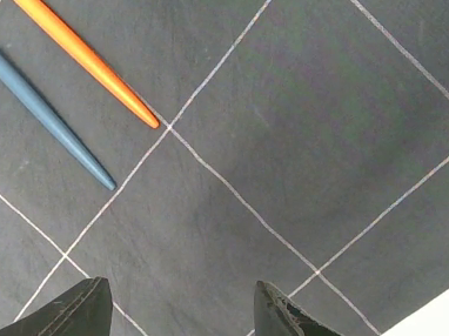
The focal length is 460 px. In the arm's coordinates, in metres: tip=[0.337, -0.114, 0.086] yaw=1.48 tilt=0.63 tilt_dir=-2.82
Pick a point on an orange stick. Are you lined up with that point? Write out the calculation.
Orange stick: pixel (31, 4)
Spot straight below the gripper: (228, 225)
Error right in the image ≈ -0.091 m
Error up in the image ≈ 0.096 m
Image right, in the arm's axes = (cos(yaw), sin(yaw)) = (cos(1.48), sin(1.48)) = (0.091, 0.996)
Image up, in the arm's axes = (-sin(yaw), cos(yaw)) = (-0.996, 0.091)
Move = error right × image right + error up × image up = -0.091 × (0.091, 0.996) + 0.096 × (-0.996, 0.091) = (-0.104, -0.082) m
Target = tip + move = (0.337, -0.114) + (-0.104, -0.082) = (0.233, -0.196) m
Distance to move = √((-0.104)² + (-0.082)²) = 0.132 m
Lined up (within 0.02 m)? 0.132 ≥ 0.02, so no
